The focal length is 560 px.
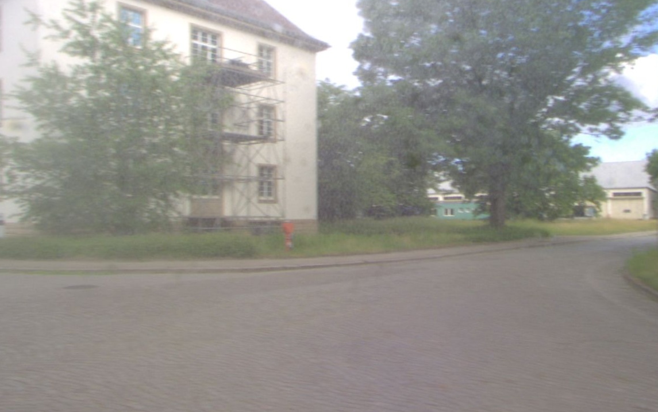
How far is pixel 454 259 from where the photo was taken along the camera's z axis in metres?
19.2

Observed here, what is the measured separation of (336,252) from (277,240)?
221 cm

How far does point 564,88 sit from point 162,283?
24.9 meters

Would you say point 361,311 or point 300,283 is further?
point 300,283

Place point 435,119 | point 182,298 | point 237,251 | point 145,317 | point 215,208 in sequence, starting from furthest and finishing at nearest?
1. point 215,208
2. point 435,119
3. point 237,251
4. point 182,298
5. point 145,317

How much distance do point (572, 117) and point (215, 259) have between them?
868 inches

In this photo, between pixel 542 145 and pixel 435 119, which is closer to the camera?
pixel 435 119

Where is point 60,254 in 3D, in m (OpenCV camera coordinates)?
(-8.65, 1.50, 18.82)

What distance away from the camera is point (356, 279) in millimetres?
12796

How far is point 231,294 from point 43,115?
1478 cm

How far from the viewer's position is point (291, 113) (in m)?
35.6

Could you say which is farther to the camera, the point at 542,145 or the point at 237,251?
the point at 542,145

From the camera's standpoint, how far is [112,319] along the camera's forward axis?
26.9ft

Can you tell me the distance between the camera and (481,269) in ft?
50.1

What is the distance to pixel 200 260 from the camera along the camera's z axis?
1798cm

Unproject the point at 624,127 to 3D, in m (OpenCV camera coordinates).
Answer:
(15.47, -3.94, 28.57)

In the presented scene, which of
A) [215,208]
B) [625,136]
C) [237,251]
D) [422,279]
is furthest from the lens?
[625,136]

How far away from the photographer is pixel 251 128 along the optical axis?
110ft

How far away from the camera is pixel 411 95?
94.2ft

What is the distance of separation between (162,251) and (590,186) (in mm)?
50377

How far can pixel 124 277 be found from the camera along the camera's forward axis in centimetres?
1445

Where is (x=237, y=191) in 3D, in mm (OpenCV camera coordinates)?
(-5196, -751, 32577)

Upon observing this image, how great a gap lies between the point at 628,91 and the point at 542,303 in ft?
87.3
